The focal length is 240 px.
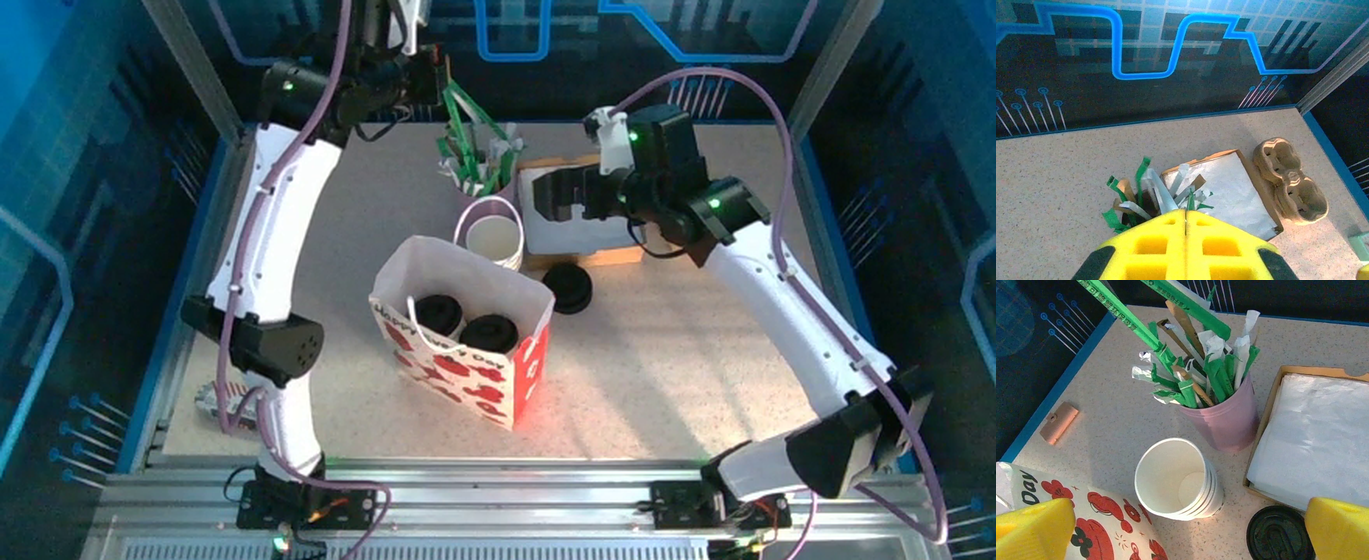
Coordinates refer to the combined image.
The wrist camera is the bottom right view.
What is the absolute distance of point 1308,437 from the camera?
349 mm

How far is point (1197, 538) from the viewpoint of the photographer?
1.228ft

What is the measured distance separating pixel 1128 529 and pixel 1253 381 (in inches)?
13.47

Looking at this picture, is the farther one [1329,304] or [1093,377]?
[1093,377]

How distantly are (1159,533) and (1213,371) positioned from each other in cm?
29.5

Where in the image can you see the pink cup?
(1224, 416)

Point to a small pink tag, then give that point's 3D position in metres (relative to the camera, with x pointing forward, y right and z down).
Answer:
(1058, 421), at (0.601, -0.313, 0.005)

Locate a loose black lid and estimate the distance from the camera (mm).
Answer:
[1278,534], 308 mm

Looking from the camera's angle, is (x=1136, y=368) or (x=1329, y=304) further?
(x=1329, y=304)

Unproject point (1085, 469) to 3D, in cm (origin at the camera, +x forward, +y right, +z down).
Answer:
(52.1, -21.2, 10.8)

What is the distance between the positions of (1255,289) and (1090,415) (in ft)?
1.567

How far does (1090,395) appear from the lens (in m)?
0.628

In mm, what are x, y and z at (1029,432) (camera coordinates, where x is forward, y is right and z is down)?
(671, -434, 37)

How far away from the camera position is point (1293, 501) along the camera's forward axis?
319mm

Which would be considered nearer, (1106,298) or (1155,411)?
(1106,298)

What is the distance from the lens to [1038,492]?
22.2 centimetres

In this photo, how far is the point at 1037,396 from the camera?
699mm

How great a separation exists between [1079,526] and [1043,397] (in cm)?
60.3

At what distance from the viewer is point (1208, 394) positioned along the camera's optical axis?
0.921ft

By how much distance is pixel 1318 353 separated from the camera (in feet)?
1.437
